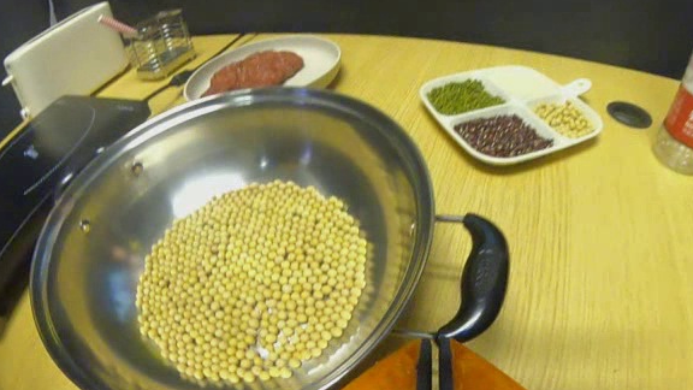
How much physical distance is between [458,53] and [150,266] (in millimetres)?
493

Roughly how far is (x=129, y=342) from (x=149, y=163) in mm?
163

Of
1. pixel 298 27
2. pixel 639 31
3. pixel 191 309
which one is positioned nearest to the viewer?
pixel 191 309

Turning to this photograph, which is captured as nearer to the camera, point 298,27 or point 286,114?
point 286,114

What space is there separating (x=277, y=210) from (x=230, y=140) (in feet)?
0.276

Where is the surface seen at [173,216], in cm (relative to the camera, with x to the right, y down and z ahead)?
(-14.5, 2.0, 30.0)

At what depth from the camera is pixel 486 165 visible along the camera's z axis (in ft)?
1.049

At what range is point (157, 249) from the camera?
0.279 meters

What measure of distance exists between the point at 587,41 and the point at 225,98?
1.645 feet

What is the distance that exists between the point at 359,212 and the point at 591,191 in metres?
0.193

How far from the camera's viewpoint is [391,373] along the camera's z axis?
118 mm

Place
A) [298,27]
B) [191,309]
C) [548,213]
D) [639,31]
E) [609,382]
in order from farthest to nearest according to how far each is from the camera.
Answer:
[298,27] > [639,31] > [548,213] > [191,309] > [609,382]

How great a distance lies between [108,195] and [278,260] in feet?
0.529

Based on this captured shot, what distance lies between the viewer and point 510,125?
342 millimetres

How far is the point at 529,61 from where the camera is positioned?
473 mm

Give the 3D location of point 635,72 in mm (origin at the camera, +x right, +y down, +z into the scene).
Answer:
(417, -210, 428)

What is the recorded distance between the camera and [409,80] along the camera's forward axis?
0.462 meters

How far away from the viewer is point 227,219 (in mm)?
290

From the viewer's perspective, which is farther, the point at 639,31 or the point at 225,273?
the point at 639,31

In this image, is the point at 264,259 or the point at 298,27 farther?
the point at 298,27

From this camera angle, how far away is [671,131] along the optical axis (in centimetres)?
25.5

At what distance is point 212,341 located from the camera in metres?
0.217

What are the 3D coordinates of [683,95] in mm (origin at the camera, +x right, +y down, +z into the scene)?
(286, -100, 230)
